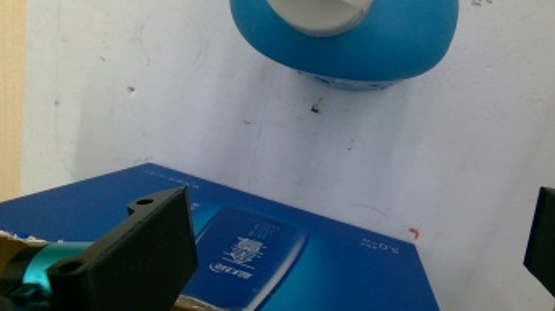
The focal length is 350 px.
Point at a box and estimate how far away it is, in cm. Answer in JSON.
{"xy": [307, 308], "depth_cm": 17.0}
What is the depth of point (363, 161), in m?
0.292
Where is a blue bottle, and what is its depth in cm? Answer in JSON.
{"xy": [388, 44], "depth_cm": 11.5}
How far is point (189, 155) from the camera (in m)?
0.302
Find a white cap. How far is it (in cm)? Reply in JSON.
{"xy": [320, 18], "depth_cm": 9.5}
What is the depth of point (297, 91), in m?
0.281
